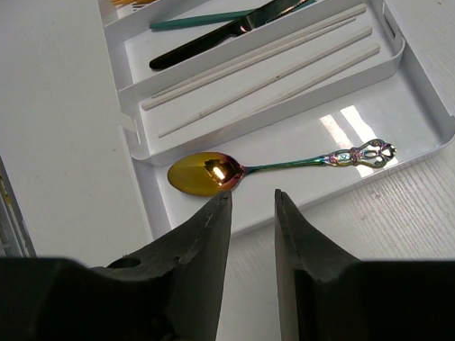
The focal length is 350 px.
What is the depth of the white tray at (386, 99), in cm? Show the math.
Actual size ≈ 27.1 cm
Opposite edges: (120, 100), (399, 25)
Apparent size = sqrt((399 - 120)^2 + (100 - 25)^2) = 289 px
Depth = focal length * actual size / apparent size = 350 * 27.1 / 289 = 32.8 cm
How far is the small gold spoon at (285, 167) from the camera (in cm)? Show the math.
Actual size ≈ 20.0 cm
Opposite edges: (167, 177), (390, 159)
Apparent size = sqrt((390 - 167)^2 + (177 - 159)^2) = 224 px
Depth = focal length * actual size / apparent size = 350 * 20.0 / 224 = 31.2 cm
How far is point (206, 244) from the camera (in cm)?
9.5
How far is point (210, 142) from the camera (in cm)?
33.8
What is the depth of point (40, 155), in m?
0.404
